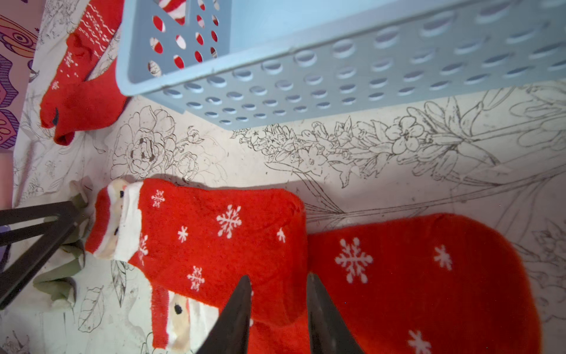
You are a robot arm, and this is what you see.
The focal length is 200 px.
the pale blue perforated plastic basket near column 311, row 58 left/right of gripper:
right
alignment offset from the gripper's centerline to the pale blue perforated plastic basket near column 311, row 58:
right: 0.013 meters, up: 0.091 meters
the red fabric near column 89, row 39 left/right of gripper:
left
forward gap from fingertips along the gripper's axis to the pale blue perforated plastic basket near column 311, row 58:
0.032 meters
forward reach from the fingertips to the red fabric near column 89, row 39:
0.278 meters
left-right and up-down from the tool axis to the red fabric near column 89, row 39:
left: 0.281 meters, up: 0.122 meters
